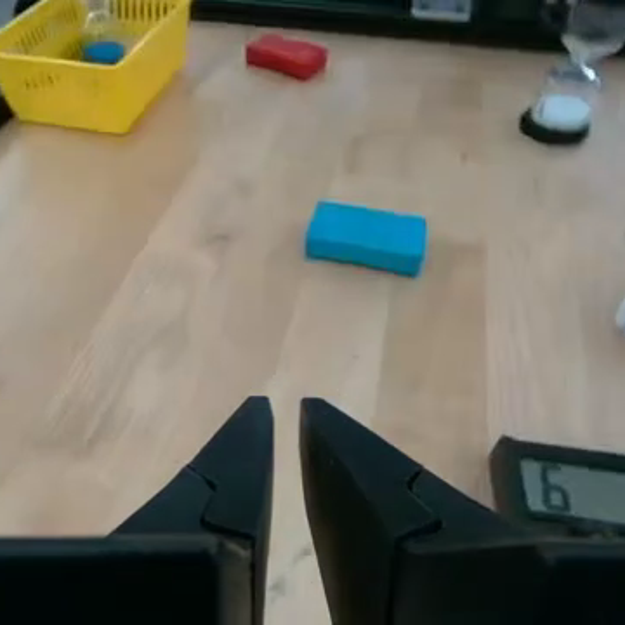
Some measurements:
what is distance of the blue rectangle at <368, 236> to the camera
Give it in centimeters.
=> 30.2 centimeters.
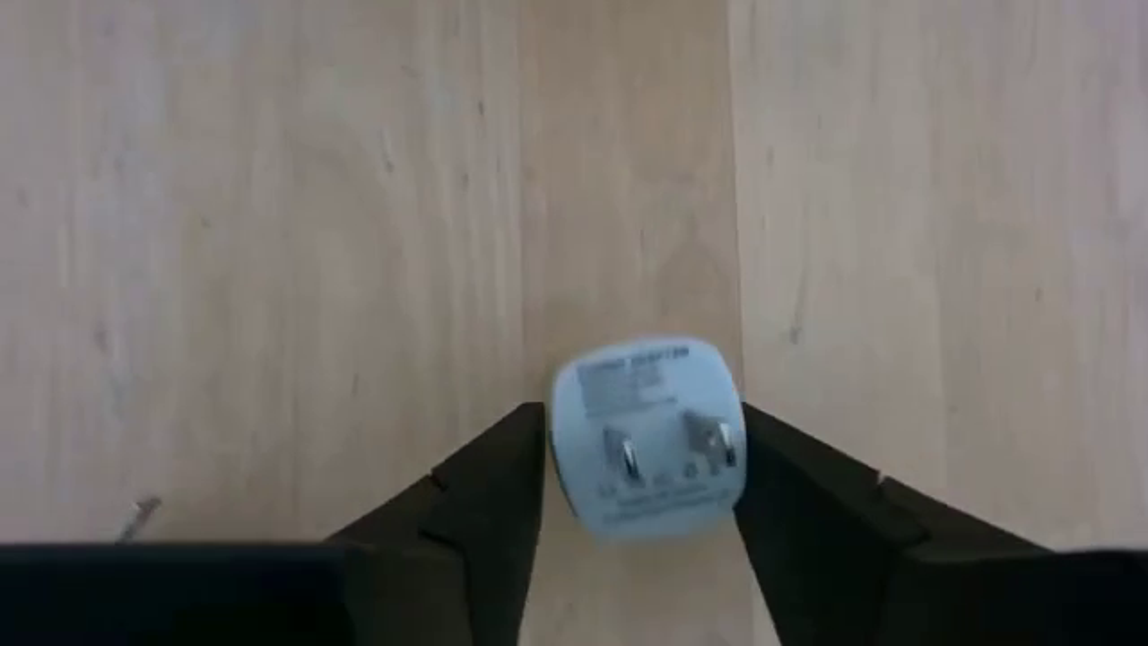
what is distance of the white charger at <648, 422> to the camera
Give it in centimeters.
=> 8.7 centimeters.
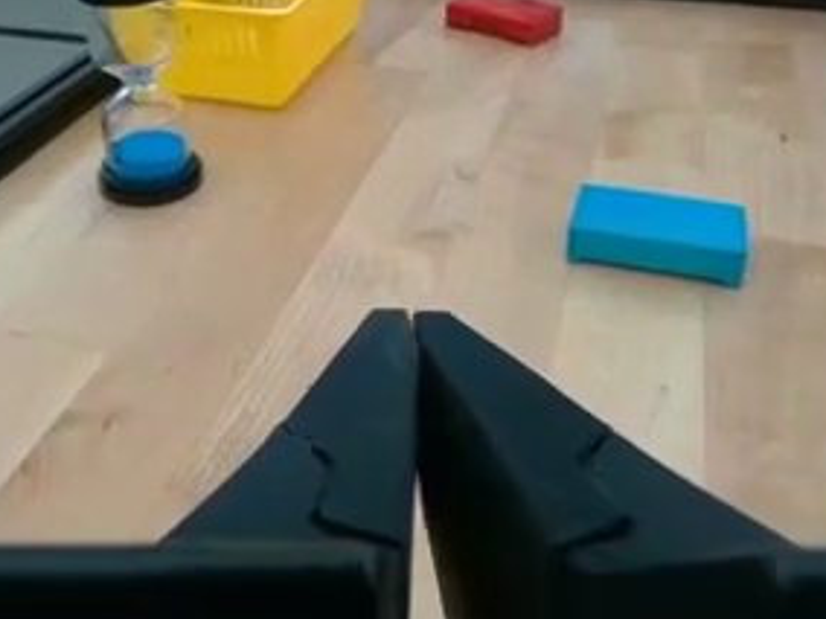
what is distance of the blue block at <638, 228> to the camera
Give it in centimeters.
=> 34.4 centimeters.
